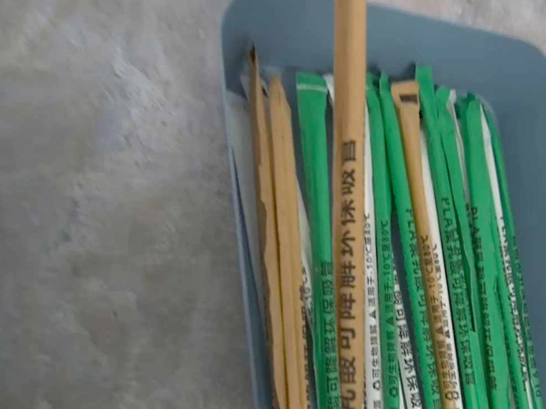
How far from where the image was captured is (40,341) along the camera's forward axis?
0.14 metres

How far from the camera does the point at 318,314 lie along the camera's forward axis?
0.15 meters

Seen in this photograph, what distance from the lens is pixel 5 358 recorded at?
14.2 centimetres

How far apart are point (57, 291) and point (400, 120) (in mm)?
158

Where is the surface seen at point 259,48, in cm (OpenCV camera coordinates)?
(-0.4, -6.2, 17.4)

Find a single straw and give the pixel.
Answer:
[349,135]

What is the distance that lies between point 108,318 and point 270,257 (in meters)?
0.06

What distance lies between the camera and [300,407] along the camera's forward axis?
0.14m

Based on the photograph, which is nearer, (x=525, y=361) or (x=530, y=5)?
(x=525, y=361)

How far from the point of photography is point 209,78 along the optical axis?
0.18 metres

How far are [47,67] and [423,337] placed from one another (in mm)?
183

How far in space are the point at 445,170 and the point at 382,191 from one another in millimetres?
42

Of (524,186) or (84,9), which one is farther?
(524,186)

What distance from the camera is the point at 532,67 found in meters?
0.19

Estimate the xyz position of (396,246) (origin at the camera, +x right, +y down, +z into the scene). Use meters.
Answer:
(0.060, 0.019, 0.172)

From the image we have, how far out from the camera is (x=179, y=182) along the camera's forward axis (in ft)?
0.55

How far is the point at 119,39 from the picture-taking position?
0.576 feet

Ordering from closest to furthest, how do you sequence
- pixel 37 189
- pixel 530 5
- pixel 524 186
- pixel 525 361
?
pixel 37 189
pixel 525 361
pixel 524 186
pixel 530 5
